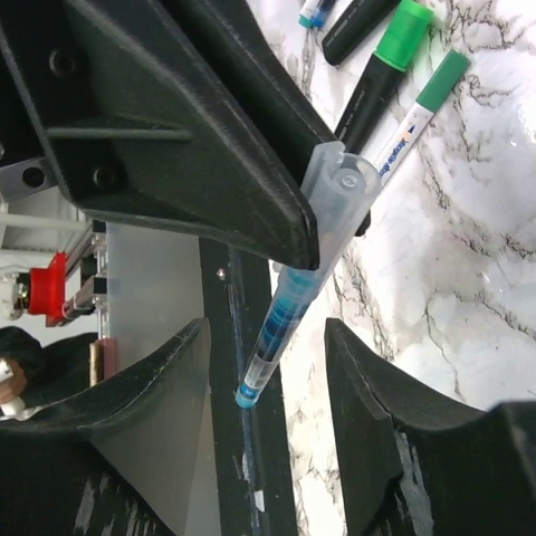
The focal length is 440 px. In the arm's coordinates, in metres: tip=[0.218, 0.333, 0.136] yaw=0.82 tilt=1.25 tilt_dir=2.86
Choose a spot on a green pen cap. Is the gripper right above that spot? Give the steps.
Green pen cap: pixel (396, 49)
Where the gripper would land: (467, 327)
Error right in the picture ≈ -0.021 m
Error up in the picture ≈ 0.158 m
Picture right, in the arm's axes = (cos(yaw), sin(yaw)) = (cos(0.82), sin(0.82)) = (0.682, 0.731)
Picture up, in the arm's axes = (-sin(yaw), cos(yaw)) = (-0.731, 0.682)
Move = error right * picture right + error up * picture up = -0.021 * (0.682, 0.731) + 0.158 * (-0.731, 0.682) = (-0.130, 0.092) m
New position = tip + move = (0.218, 0.333) + (-0.130, 0.092) = (0.088, 0.425) m
Distance to move = sqrt((-0.130)^2 + 0.092^2) = 0.159 m
Lined up (within 0.02 m)? 0.159 >= 0.02, so no
